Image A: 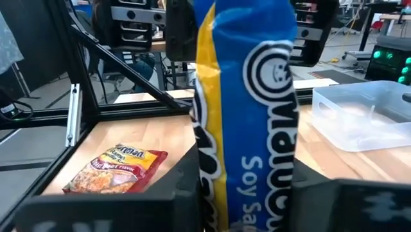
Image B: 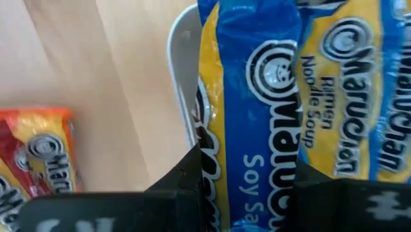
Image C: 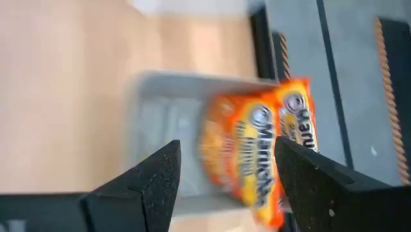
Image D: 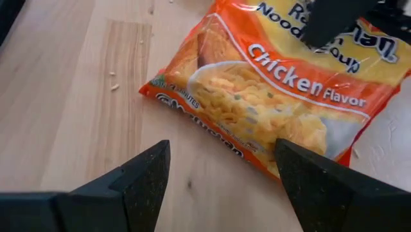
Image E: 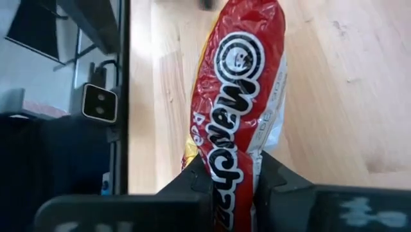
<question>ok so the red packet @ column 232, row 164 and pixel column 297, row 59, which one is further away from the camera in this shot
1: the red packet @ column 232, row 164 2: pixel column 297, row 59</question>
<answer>2</answer>
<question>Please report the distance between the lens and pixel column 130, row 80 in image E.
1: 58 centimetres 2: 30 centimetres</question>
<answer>2</answer>
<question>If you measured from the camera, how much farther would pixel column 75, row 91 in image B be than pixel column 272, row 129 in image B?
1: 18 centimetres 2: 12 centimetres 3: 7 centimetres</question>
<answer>2</answer>
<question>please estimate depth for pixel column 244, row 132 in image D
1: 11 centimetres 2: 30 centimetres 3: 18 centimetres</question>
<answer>1</answer>
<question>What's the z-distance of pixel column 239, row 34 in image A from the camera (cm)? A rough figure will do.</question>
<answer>6 centimetres.</answer>
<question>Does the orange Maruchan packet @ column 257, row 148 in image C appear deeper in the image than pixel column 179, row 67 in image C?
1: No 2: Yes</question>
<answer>1</answer>
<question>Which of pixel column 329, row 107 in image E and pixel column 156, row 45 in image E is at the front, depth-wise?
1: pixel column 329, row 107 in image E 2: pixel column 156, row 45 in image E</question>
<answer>1</answer>
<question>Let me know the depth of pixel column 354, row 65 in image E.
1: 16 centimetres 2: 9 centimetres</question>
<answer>1</answer>
